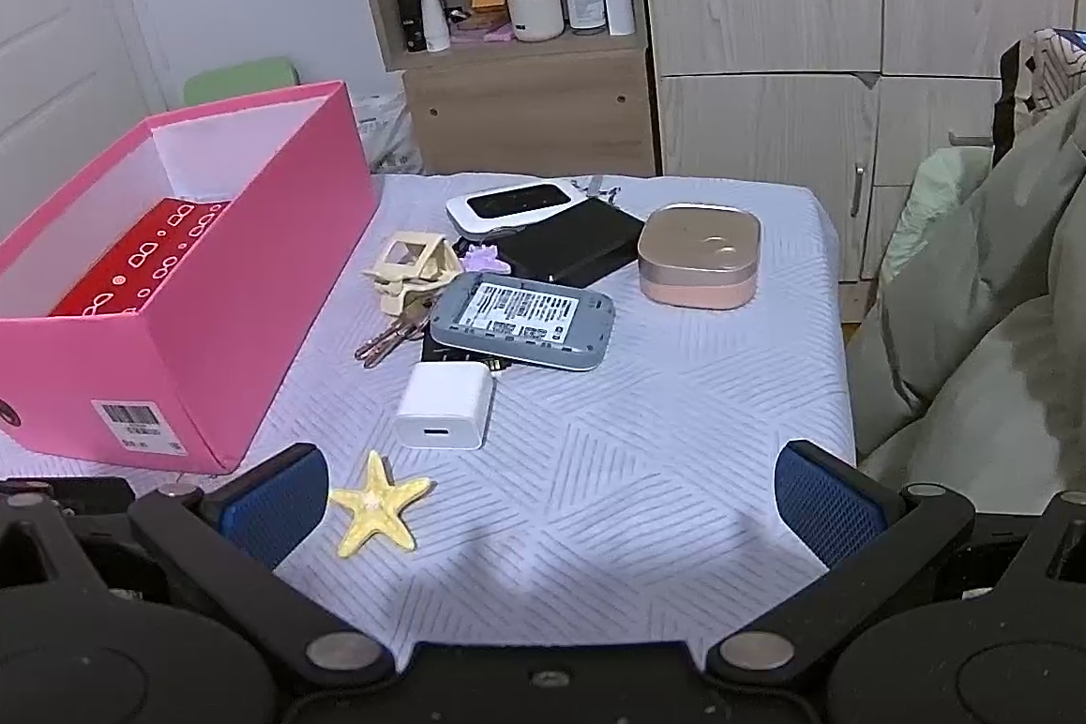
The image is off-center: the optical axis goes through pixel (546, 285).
How many centimetres is the beige fob from the camera along each axis? The axes are x right, y down, z forward; give signed x, y, z.
=> (-8.3, -1.3, 42.1)
Using the camera axes x right, y down, z forward, what are the x, y, z coordinates of the yellow starfish in centimetres?
=> (-7.6, 9.5, 29.9)
Compute the position of the grey router relative to the camera in centimetres. Axis convention: x right, y down, z forward.
=> (-1.2, 1.5, 39.3)
